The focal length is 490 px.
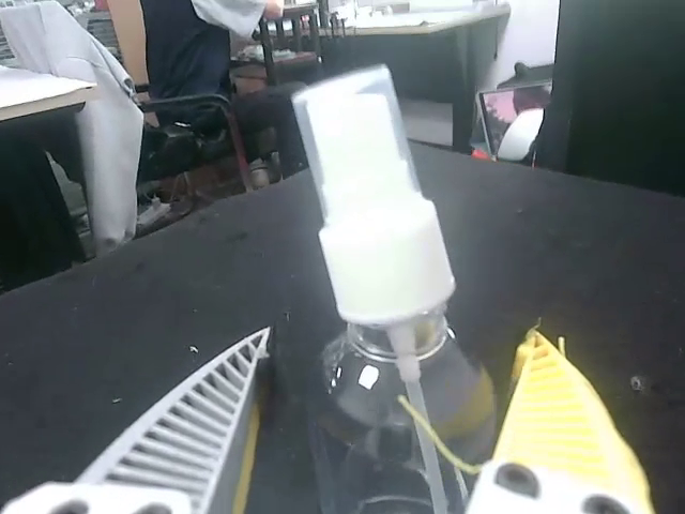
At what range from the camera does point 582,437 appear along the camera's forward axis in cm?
8.7

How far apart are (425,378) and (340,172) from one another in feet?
0.150

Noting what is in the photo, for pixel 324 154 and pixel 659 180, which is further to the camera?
pixel 659 180

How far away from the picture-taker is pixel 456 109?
2.093 meters

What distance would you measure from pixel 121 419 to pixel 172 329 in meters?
0.063

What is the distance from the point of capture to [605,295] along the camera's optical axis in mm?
268

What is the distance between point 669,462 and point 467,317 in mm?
105

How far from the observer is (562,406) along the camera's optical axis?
96 mm

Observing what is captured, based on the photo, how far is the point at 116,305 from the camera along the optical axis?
29.9 centimetres

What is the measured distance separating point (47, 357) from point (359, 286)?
0.236 m

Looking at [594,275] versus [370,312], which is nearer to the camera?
[370,312]

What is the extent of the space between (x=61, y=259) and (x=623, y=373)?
4.529ft

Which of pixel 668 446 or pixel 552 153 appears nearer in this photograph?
pixel 668 446

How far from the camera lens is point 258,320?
0.895 ft

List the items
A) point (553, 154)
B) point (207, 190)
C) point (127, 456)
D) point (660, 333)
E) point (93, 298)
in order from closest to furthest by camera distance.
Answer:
point (127, 456), point (660, 333), point (93, 298), point (553, 154), point (207, 190)

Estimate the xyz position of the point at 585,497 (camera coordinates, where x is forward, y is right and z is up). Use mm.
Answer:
(71, 38, -36)

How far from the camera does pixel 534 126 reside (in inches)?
33.57

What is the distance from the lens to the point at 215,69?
5.041 feet

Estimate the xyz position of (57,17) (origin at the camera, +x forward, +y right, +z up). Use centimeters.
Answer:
(124.2, -70.1, 59.9)

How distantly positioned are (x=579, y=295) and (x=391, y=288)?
22.0 cm

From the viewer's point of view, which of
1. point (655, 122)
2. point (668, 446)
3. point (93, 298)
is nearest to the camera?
point (668, 446)

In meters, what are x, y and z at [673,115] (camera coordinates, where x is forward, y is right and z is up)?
(0.471, 0.334, 0.133)

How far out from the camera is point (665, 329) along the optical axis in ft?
0.790
